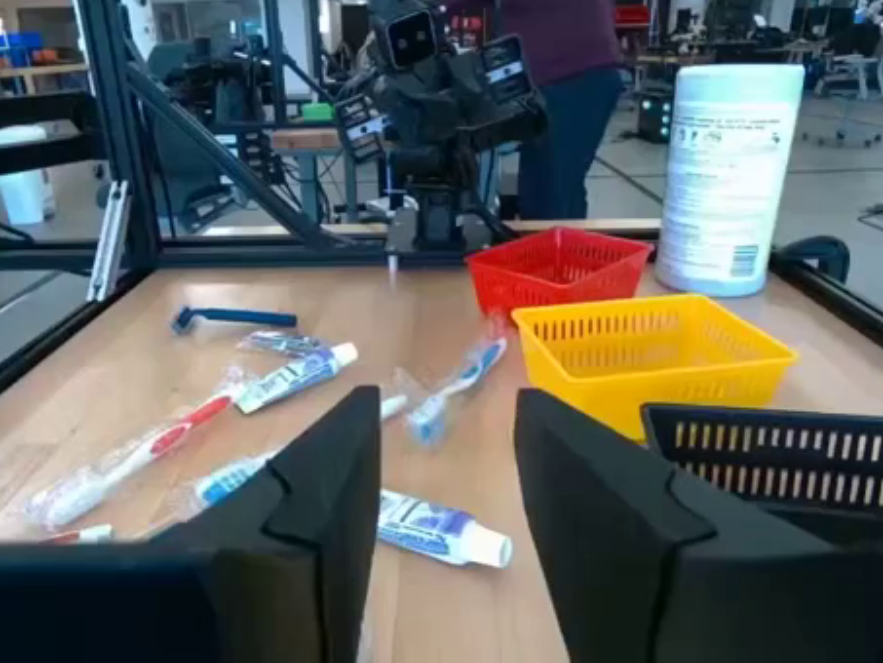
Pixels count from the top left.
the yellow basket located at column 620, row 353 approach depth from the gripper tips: 13.1 inches
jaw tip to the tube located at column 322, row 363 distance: 15.3 inches
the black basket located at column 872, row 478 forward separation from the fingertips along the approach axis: 7.3 inches
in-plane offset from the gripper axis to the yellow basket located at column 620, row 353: 6.2 inches right, 5.5 inches down
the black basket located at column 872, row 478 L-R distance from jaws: 9.6 inches right
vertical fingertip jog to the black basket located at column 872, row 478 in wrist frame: 5.7 inches down
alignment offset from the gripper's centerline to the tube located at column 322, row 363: 2.6 inches left, 6.1 inches down
